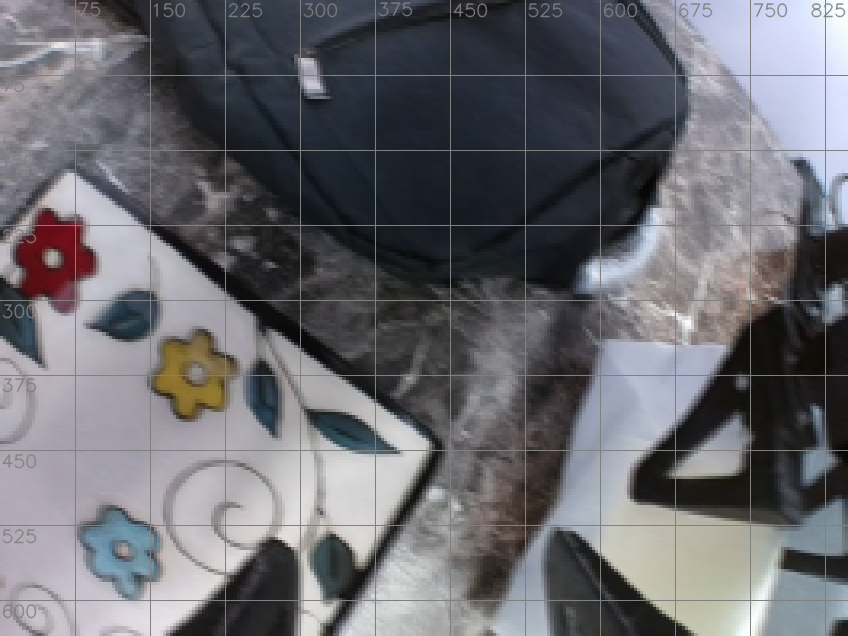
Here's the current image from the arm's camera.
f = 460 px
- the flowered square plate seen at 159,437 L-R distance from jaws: Left 10.1 cm.
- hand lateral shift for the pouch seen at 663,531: Right 9.9 cm.
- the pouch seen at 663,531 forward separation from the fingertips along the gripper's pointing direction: 4.2 cm.
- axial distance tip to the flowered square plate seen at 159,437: 5.9 cm.
